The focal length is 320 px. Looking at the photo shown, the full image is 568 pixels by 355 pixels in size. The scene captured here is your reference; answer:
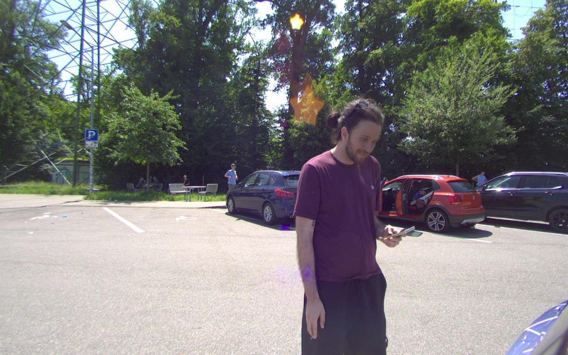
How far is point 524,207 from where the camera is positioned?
9.14 metres

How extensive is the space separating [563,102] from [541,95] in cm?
123

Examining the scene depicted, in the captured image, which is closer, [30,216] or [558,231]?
[558,231]

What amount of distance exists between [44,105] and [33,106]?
992 cm

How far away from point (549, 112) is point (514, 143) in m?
3.52

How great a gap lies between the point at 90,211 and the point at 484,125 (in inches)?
693

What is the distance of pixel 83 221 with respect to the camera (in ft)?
31.2

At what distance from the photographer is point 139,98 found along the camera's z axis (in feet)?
57.6

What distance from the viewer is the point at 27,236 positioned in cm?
734

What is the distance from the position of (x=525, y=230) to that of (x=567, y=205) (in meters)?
1.31

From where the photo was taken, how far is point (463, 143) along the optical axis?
1839 centimetres

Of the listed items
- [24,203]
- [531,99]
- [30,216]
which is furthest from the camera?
[531,99]

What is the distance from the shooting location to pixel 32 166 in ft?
145

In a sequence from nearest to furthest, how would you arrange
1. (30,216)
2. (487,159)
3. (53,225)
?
(53,225) < (30,216) < (487,159)

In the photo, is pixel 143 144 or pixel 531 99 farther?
pixel 531 99

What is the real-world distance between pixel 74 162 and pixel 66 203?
2122cm

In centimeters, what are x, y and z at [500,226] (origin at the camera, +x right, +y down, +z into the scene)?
(622, 135, 913)

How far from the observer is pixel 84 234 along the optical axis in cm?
748

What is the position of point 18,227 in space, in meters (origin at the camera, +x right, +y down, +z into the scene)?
(-7.06, 1.28, 8.38)

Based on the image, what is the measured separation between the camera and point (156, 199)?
16.3m

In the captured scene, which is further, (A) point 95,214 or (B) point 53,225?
(A) point 95,214

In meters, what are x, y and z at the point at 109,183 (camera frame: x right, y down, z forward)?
(-16.92, 0.53, 30.51)

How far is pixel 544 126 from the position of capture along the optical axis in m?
19.0
